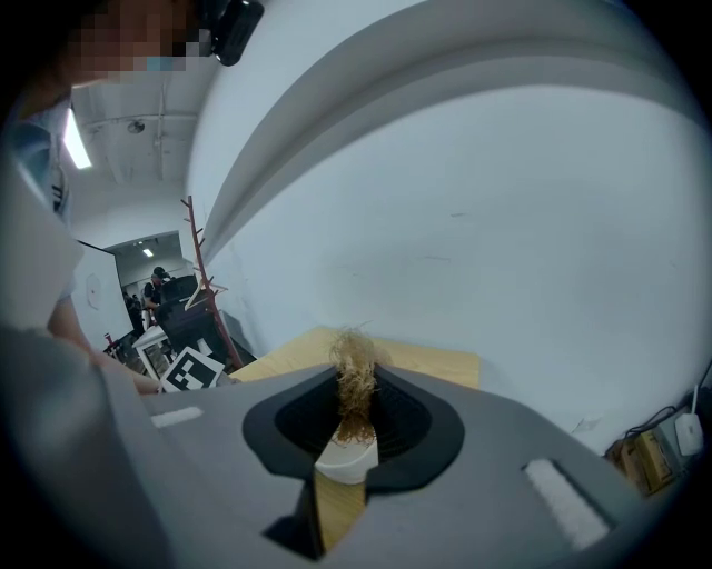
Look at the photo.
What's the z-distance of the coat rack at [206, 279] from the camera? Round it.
The depth is 94 cm.
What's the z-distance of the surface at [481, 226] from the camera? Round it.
The depth is 28 cm.
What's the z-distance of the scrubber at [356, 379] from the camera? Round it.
The depth is 9 cm.
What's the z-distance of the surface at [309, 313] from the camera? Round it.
The depth is 70 cm.
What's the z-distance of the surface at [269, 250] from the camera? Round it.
The depth is 75 cm.
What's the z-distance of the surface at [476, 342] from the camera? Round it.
The depth is 35 cm.
